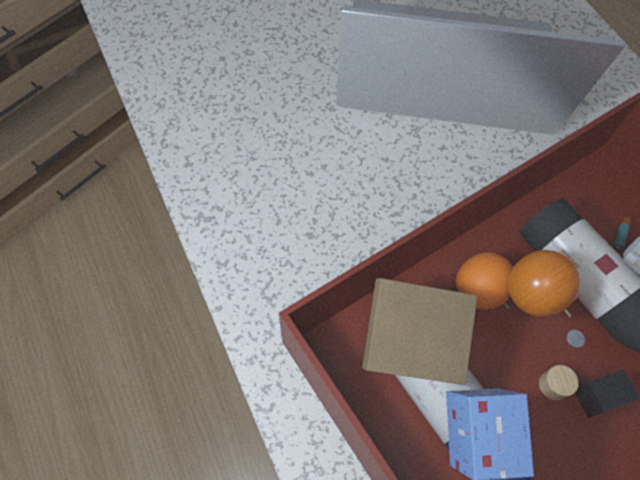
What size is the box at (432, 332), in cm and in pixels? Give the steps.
True size ≈ 11.9 cm
Endpoints: (369, 323), (471, 339)
Size in pixels = sqrt((471 - 369)^2 + (339 - 323)^2) = 103 px
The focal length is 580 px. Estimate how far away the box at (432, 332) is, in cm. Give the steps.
Distance from the camera = focal length * true size / size in pixels = 580 * 11.9 / 103 = 67.0 cm
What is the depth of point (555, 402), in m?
0.729
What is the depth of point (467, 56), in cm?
76.6
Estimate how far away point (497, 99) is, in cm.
84.7
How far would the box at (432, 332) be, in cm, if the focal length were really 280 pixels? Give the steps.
Distance from the camera = focal length * true size / size in pixels = 280 * 11.9 / 103 = 32.3 cm
